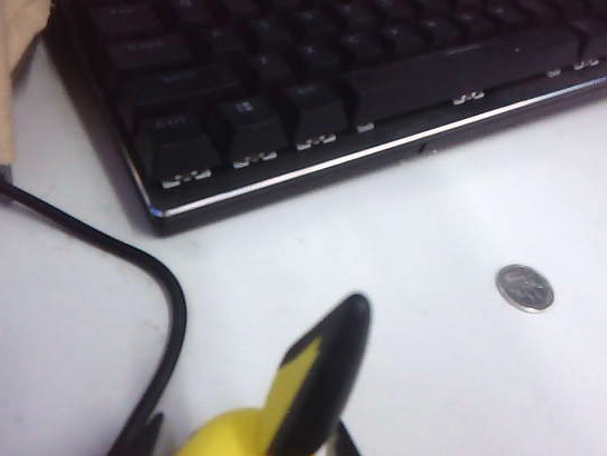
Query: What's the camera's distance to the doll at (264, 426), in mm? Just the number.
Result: 78
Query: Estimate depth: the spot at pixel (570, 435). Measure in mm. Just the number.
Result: 139
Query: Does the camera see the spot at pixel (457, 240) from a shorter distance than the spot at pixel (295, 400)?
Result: no
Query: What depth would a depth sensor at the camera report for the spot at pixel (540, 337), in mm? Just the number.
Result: 158
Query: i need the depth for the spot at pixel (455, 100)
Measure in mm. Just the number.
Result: 196
